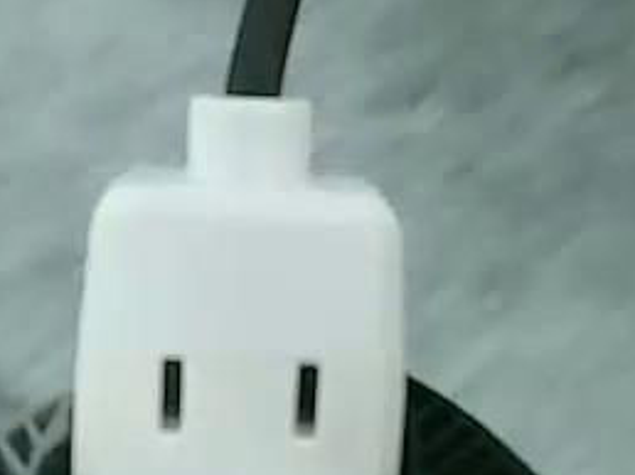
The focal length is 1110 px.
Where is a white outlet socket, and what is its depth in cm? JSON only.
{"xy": [235, 269], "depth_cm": 10.8}
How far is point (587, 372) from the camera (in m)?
0.229
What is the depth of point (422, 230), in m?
0.224
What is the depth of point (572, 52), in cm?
21.0
